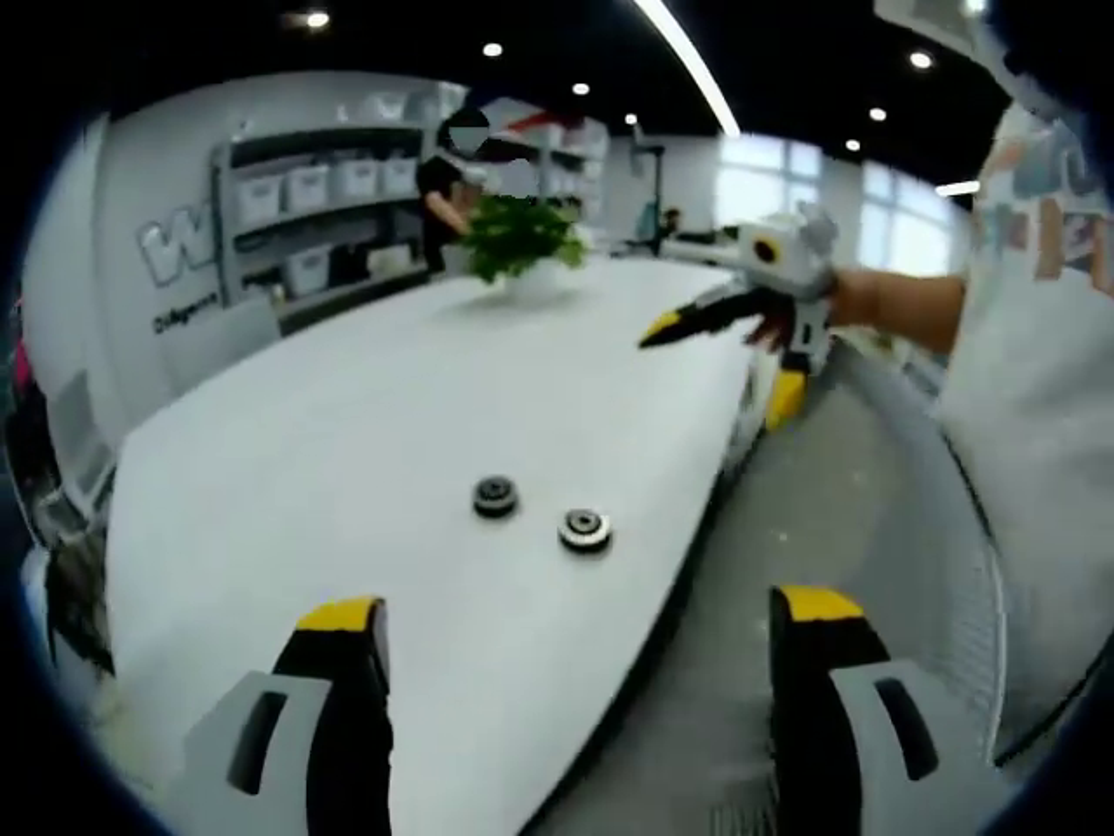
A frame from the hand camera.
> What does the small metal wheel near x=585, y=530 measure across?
~4.1 cm
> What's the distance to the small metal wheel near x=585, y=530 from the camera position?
~28.4 cm
